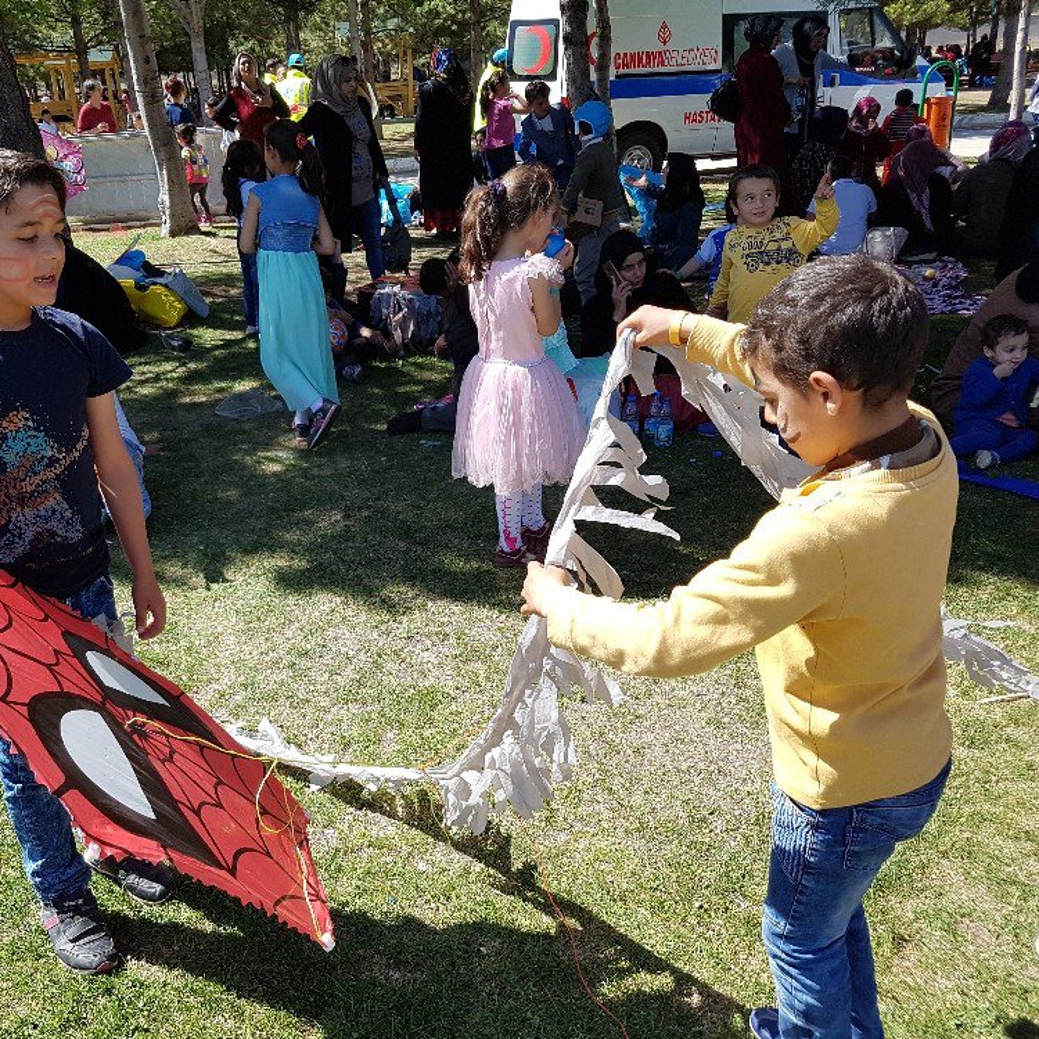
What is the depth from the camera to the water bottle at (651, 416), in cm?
586.3
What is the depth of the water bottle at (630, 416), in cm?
584.4
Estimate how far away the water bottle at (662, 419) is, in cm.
581.2
